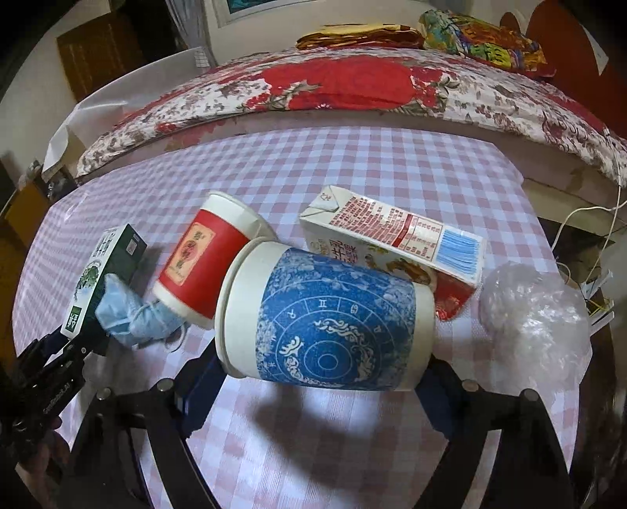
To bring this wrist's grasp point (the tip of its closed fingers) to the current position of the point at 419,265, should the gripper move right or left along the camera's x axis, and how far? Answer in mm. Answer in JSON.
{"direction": "right", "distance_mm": 53}

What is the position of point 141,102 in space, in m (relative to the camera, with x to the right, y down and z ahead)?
(-0.839, -0.803, 0.711)

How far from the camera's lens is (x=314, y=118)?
335 mm

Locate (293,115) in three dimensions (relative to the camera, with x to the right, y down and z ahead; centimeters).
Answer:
(-3.7, -25.5, 33.8)

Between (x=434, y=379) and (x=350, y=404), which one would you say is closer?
(x=434, y=379)

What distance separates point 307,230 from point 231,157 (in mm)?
252

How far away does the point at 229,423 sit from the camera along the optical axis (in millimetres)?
127

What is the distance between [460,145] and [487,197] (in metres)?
0.115

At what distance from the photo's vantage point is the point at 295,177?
254mm

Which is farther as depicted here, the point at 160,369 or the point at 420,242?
the point at 160,369

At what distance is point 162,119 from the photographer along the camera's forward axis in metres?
0.364

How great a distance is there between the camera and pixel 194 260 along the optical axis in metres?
0.134

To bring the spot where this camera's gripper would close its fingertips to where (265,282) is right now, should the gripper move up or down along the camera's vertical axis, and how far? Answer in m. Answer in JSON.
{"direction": "up", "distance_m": 0.031}

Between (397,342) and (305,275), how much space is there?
0.044 meters

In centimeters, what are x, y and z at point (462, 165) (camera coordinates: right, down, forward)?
(17.3, -12.3, 22.8)

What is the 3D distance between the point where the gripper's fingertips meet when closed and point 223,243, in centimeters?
7.8

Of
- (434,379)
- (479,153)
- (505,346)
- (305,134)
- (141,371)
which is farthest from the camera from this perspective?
(305,134)

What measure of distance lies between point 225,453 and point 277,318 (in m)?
0.114

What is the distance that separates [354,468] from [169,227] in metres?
0.298

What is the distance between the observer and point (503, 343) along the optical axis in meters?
0.105

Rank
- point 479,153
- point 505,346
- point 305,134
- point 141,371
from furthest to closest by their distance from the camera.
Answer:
point 305,134
point 479,153
point 141,371
point 505,346

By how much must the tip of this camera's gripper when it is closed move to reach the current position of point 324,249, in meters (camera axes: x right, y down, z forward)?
(0.004, -0.049, 0.022)

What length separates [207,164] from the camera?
319 mm

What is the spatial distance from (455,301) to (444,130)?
0.310 meters

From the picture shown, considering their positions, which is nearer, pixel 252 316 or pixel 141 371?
pixel 252 316

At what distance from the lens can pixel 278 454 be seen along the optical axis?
4.42 inches

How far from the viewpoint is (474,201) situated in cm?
19.4
